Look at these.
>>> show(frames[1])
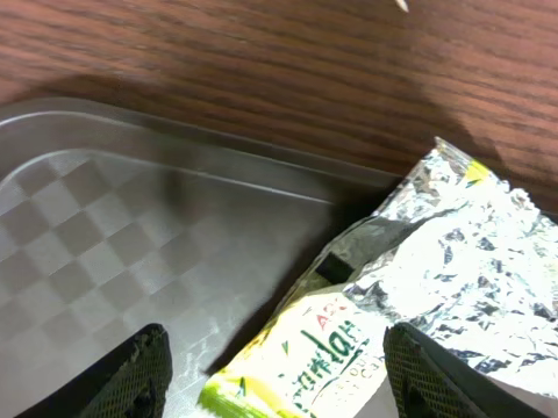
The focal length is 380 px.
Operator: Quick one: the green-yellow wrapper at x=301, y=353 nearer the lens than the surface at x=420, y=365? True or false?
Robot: false
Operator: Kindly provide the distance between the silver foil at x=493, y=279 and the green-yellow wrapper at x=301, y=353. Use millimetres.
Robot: around 66 mm
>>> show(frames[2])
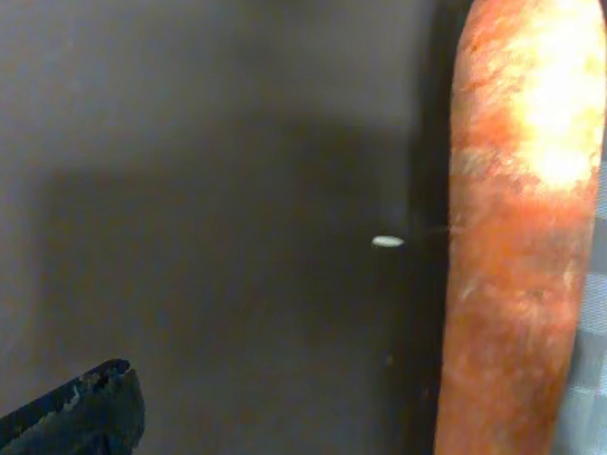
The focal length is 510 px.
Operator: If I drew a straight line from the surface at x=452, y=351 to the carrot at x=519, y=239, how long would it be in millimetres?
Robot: around 24 mm
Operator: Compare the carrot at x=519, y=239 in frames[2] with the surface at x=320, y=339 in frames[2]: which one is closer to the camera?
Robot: the carrot at x=519, y=239 in frames[2]
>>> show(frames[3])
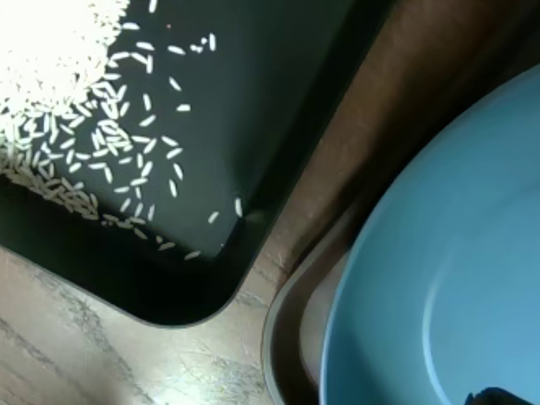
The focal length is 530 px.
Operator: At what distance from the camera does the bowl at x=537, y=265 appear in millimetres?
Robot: around 199 mm
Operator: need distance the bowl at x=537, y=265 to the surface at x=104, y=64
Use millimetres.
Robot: around 174 mm
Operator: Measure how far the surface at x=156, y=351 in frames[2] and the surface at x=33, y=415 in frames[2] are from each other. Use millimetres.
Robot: around 36 mm
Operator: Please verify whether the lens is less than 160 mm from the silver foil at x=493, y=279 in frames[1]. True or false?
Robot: true
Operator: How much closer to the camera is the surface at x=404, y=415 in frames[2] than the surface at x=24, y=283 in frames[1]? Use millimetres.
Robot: 21 mm
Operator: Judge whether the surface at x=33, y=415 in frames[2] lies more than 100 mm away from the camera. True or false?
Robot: false
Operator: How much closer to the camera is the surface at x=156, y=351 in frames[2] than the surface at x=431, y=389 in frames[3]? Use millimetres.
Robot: 91 mm
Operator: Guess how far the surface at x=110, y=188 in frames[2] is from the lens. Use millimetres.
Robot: around 118 mm
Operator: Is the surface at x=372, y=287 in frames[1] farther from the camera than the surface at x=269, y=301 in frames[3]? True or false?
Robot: false
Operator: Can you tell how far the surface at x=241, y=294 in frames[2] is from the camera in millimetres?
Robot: around 113 mm
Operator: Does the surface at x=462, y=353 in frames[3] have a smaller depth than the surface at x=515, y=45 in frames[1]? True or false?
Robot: false
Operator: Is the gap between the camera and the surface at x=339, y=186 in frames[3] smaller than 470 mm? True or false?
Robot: true
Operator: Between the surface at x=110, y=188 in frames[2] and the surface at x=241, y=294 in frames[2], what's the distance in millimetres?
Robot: around 37 mm
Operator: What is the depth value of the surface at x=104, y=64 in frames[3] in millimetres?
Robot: around 194 mm
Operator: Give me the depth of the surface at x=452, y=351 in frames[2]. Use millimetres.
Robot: around 90 mm
